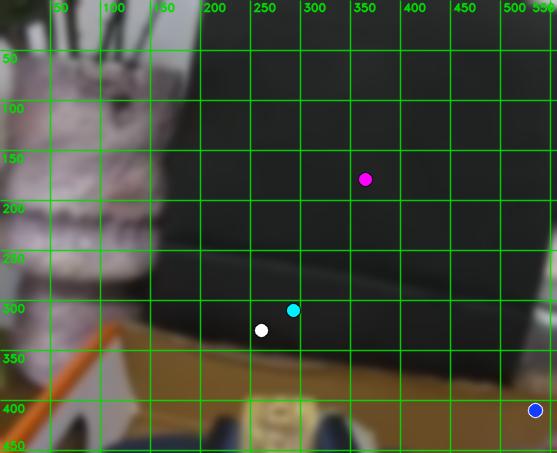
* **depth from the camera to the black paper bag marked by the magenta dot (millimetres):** 376
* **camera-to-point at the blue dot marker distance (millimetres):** 378
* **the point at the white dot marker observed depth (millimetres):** 395
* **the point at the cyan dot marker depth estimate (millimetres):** 392
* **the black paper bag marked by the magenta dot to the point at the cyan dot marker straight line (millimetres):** 96
